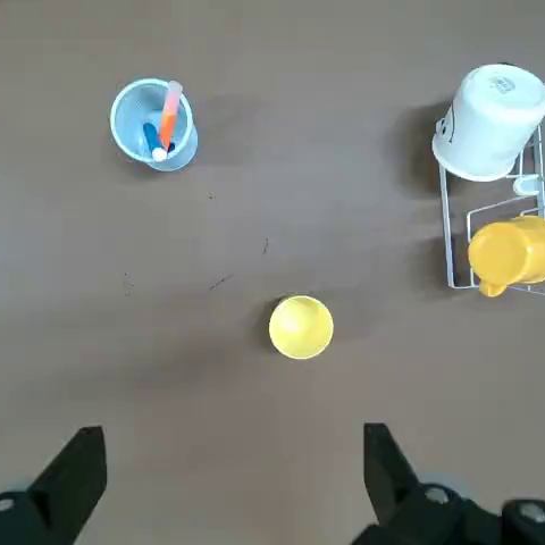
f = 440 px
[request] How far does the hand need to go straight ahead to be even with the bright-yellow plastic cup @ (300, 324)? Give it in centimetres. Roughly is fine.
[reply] 38 cm in the pointing direction.
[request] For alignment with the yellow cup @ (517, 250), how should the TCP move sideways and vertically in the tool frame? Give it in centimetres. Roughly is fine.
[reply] Shift 26 cm right and 5 cm up.
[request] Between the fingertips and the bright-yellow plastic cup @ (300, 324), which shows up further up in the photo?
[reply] The bright-yellow plastic cup @ (300, 324) is further up in the photo.
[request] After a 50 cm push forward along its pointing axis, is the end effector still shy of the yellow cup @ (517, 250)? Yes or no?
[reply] no
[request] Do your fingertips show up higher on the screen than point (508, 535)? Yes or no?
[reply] Yes.
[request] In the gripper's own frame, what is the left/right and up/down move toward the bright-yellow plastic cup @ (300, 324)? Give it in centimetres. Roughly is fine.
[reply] Move the gripper 5 cm right and 5 cm down.
